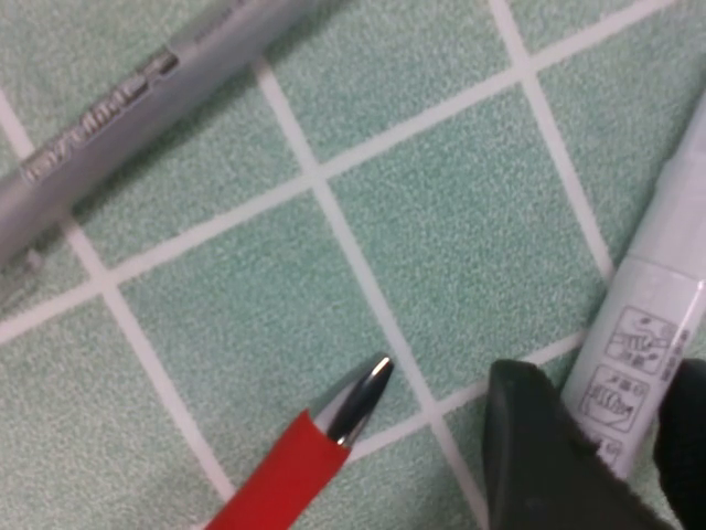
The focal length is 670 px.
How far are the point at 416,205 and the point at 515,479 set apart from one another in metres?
0.051

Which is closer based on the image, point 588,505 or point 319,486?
point 588,505

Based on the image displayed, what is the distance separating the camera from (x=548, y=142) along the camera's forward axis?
112 mm

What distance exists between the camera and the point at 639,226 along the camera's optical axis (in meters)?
0.115

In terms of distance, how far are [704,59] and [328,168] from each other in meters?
0.065

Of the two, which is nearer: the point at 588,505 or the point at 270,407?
the point at 588,505

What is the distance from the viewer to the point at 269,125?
0.107 metres

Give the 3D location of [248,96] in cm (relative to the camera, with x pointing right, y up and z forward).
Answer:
(-1.5, 2.8, 10.6)

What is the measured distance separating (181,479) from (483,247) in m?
0.066

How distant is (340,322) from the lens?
11.4cm

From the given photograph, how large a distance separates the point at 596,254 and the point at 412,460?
49mm

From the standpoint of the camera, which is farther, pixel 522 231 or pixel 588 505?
pixel 522 231

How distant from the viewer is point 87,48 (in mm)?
103

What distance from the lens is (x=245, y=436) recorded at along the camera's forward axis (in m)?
0.116

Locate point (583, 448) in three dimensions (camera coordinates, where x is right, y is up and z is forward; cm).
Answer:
(2.9, -2.2, 8.3)

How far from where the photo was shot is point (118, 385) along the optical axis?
11.3 centimetres

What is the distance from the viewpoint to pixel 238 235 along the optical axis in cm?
11.0
